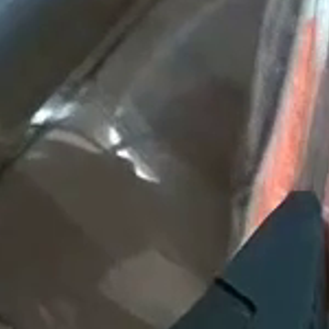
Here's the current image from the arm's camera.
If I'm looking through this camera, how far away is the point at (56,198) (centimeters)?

Roughly 19.8 centimeters.

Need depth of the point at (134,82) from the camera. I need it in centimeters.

Roughly 19.5 centimeters.

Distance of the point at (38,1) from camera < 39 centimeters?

Yes.

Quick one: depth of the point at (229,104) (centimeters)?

Roughly 19.4 centimeters.

